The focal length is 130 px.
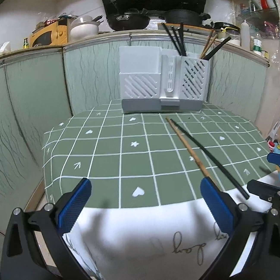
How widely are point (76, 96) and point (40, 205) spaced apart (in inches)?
28.68

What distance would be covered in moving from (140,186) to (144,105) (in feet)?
0.754

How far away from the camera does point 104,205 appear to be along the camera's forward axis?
143mm

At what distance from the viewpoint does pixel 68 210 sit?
2.76 inches

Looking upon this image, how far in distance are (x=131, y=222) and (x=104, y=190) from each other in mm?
58

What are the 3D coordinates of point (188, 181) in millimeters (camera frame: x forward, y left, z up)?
(171, -68, -59)

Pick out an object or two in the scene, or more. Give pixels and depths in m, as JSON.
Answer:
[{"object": "wooden chopstick", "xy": [190, 148], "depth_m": 0.224}, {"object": "green checked tablecloth", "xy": [106, 155], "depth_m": 0.219}, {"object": "black chopstick", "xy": [209, 156], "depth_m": 0.210}]

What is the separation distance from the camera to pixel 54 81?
62.8cm

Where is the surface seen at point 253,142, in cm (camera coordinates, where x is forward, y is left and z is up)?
(24.2, -28.5, -0.5)

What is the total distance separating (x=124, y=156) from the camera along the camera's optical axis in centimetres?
21.6

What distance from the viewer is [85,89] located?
750 mm

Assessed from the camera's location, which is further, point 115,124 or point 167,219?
point 115,124

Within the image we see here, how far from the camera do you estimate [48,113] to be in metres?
0.628

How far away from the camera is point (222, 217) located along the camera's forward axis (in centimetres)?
6.4

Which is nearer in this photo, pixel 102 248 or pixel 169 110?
pixel 102 248

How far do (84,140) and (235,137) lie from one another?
0.346 meters

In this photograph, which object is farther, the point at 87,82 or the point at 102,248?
the point at 87,82

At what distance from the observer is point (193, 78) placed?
1.010 feet
